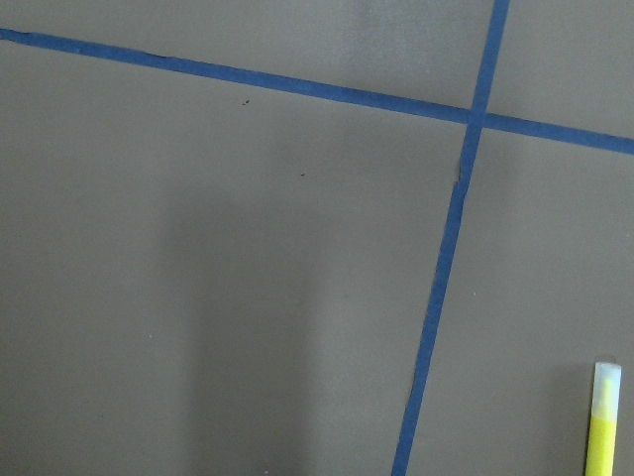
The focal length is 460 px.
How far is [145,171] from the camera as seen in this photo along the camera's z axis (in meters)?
0.33

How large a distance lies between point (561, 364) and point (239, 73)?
0.30m

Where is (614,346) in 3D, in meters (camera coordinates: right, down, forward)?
(0.203, 0.075, 0.313)

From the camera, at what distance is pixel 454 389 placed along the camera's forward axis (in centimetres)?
32.3

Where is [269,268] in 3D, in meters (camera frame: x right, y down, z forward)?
(-0.035, 0.023, 0.329)

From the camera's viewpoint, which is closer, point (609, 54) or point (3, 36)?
point (609, 54)

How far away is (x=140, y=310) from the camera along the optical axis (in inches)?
13.28

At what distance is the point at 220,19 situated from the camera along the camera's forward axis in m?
0.32

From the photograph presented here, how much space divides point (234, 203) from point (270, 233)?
0.03m

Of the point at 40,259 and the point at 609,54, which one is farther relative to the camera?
the point at 40,259

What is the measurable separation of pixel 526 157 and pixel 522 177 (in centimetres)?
1.4

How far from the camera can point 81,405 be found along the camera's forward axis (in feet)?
1.13

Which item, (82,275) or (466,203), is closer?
(466,203)

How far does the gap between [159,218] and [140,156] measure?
47mm

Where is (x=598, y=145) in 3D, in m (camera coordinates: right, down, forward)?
(0.189, -0.062, 0.308)

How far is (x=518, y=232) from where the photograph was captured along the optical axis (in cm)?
31.5

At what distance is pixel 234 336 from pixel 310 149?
146 mm

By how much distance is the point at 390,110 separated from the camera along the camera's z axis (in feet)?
1.04

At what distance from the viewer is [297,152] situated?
1.062ft

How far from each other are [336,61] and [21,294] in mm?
289

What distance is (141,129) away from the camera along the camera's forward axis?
0.33m
